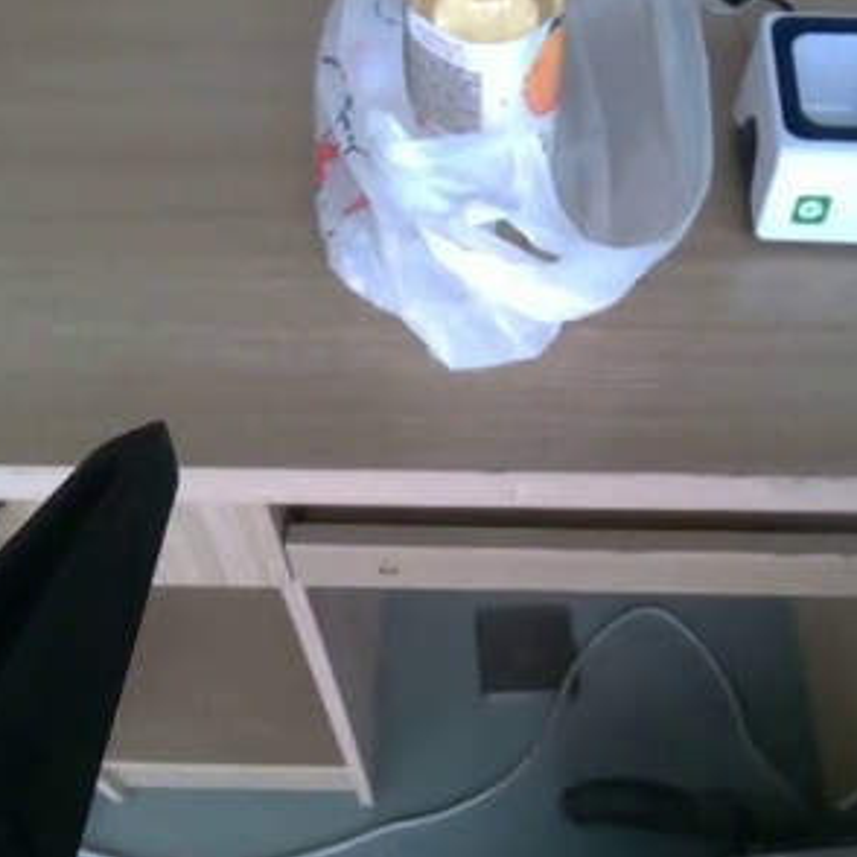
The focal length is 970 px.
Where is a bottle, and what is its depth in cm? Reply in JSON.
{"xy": [485, 24], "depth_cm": 40.5}
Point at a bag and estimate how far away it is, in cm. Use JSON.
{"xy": [421, 193], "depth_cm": 36.7}
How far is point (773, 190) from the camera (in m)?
0.491
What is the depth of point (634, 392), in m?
0.463
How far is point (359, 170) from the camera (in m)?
0.460
